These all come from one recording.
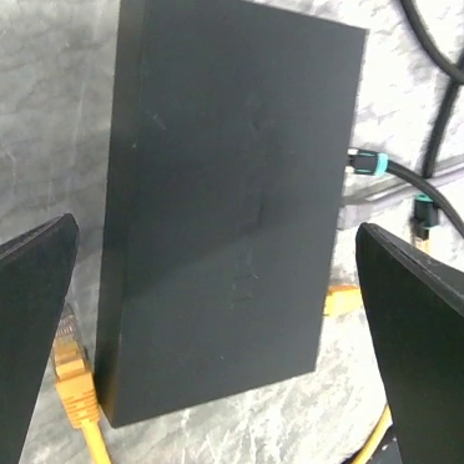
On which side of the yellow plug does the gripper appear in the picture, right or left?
right

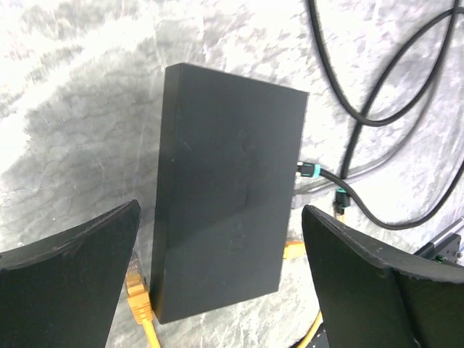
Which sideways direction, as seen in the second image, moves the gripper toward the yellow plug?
left

